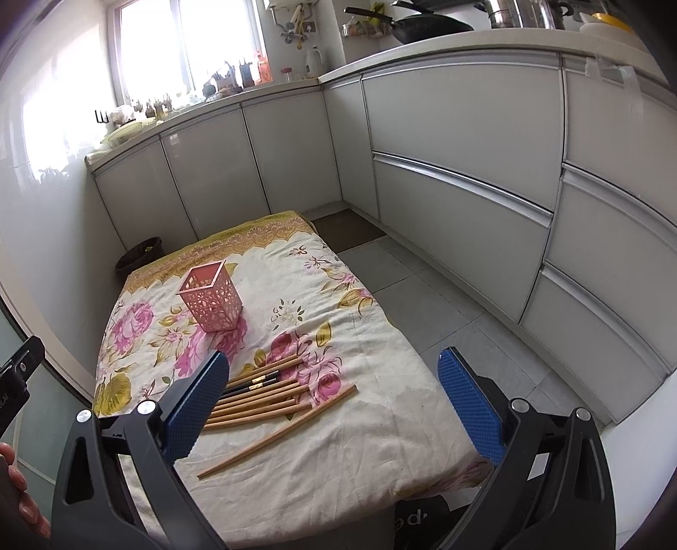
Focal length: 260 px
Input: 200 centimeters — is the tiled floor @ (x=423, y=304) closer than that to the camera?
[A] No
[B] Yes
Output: B
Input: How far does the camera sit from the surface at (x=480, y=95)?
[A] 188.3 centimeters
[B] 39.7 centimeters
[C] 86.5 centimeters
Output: B
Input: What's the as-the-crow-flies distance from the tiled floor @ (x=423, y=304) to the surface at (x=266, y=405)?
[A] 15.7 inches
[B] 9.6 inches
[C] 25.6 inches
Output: C
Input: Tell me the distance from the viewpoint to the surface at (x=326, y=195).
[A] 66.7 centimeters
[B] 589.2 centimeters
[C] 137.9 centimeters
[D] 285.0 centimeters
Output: C
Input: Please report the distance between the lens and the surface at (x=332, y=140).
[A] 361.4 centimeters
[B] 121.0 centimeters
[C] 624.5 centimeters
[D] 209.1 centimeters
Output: B
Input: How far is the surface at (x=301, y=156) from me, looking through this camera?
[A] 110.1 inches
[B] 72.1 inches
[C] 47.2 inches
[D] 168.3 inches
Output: C
